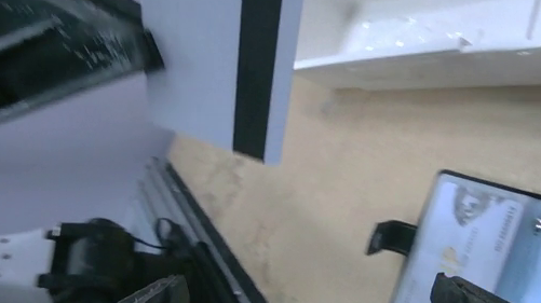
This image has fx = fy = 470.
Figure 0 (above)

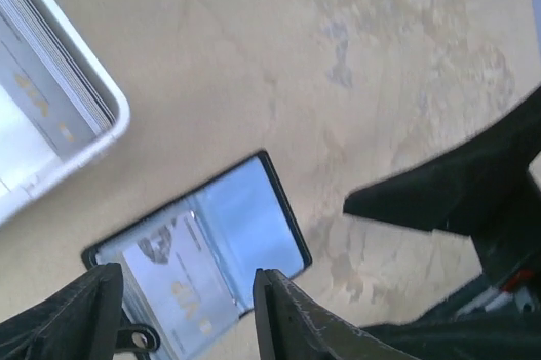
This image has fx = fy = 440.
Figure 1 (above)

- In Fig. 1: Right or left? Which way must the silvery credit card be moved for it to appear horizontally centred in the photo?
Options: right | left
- right
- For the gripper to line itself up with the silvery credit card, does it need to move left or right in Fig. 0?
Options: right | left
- right
